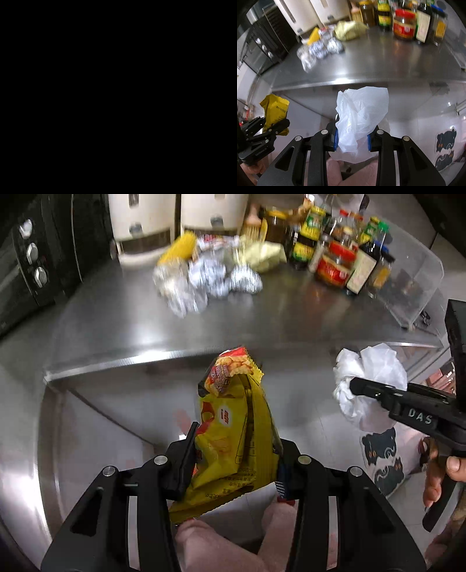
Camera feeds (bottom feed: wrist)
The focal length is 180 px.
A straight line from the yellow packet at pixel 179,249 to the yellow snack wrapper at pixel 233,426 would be 33.4 cm long.
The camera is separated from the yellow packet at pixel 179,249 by 25.6 cm.
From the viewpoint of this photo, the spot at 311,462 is 7.1 cm away.
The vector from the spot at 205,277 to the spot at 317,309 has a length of 20.7 cm.
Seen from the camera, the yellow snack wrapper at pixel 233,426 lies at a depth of 8.2 cm.
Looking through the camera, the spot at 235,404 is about 8.3 cm away.
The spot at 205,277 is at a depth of 22.7 cm.
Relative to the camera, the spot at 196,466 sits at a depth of 8.5 cm.
